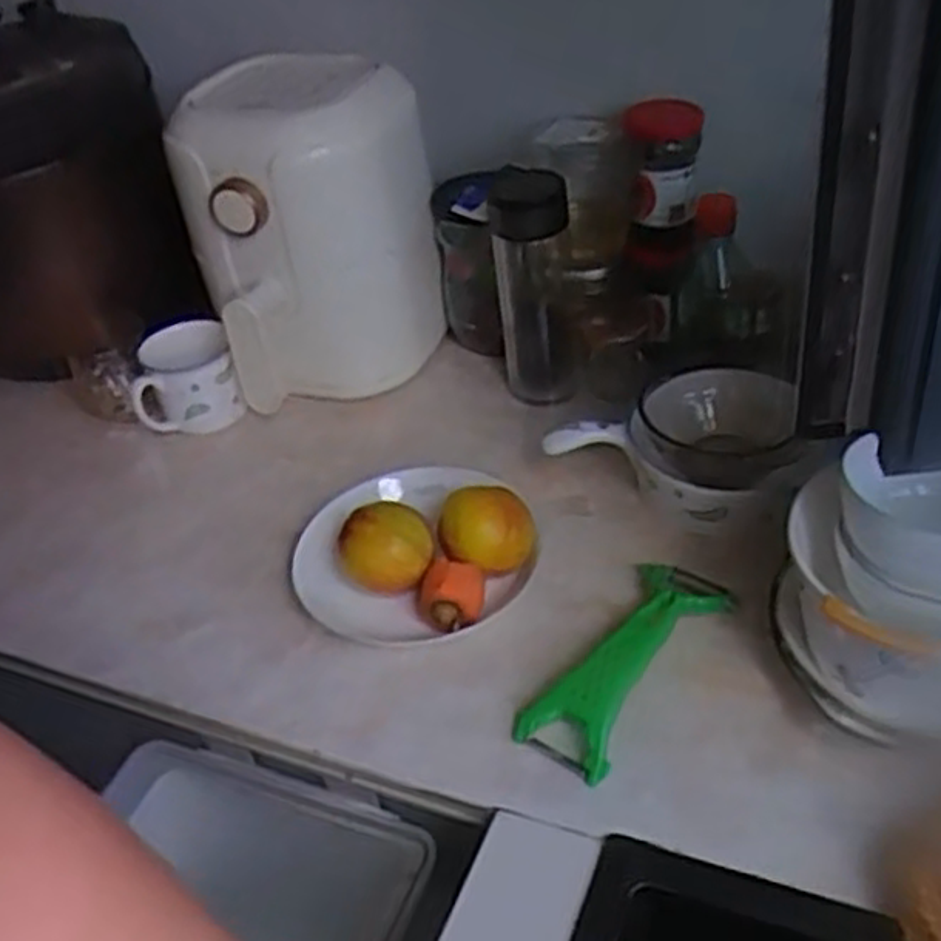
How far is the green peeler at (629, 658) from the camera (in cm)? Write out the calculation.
Opposite edges: (728, 589), (584, 781)
True size ≈ 16.1 cm
Size in the image = √((728 − 584)² + (781 − 589)²) = 240 px
Focal length ≈ 1020 px
Depth = focal length × true size / size in the image = 1020 × 16.1 / 240 = 68.4 cm
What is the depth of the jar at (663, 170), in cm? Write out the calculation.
Opposite edges: (660, 98), (677, 226)
True size ≈ 11.2 cm
Size in the image = √((677 − 660)² + (226 − 98)²) = 129 px
Depth = focal length × true size / size in the image = 1020 × 11.2 / 129 = 88.6 cm
